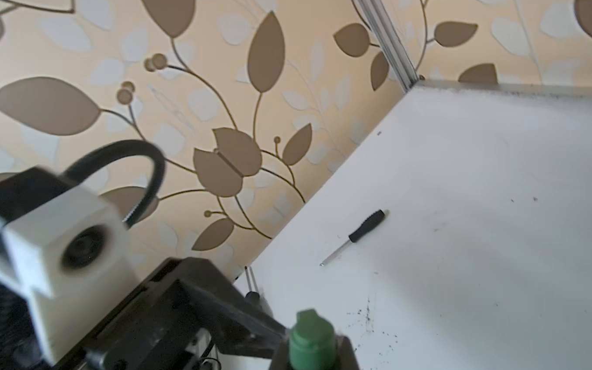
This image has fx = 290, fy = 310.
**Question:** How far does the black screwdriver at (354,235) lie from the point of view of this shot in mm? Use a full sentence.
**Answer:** The camera is separated from the black screwdriver at (354,235) by 517 mm.

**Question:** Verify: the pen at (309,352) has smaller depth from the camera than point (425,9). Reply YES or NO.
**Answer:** YES

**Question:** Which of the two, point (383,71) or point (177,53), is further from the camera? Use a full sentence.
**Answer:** Between point (383,71) and point (177,53), the more distant from the lens is point (383,71).

